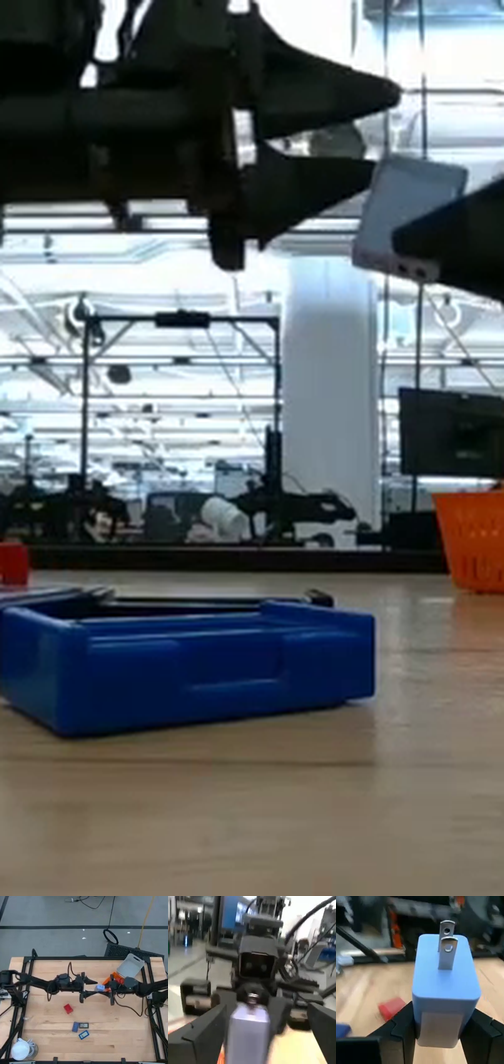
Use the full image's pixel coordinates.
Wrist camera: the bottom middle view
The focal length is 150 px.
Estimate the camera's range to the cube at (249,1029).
Approx. 11.0 centimetres.

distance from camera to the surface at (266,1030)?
Approx. 11.2 centimetres.

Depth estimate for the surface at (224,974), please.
Approx. 324.5 centimetres.

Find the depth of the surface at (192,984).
Approx. 18.5 centimetres.

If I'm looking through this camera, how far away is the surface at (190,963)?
Approx. 411.0 centimetres.

